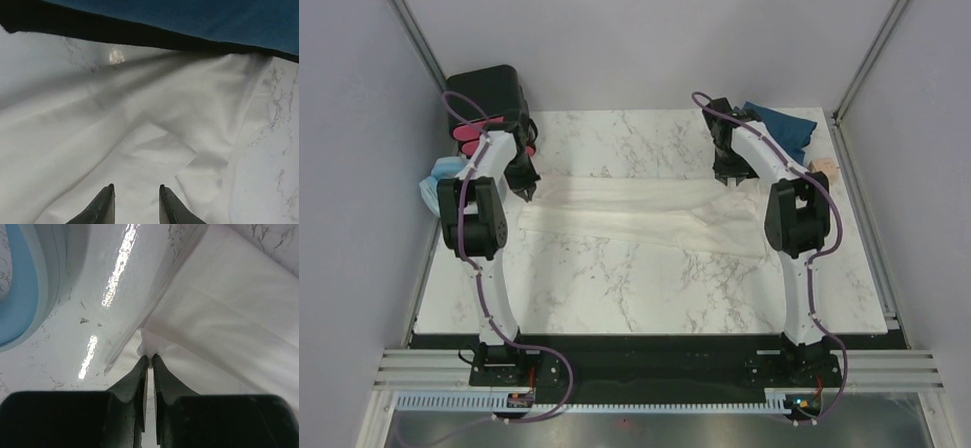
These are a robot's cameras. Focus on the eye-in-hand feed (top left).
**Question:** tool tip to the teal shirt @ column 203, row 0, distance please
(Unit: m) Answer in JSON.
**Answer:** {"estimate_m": 0.09}

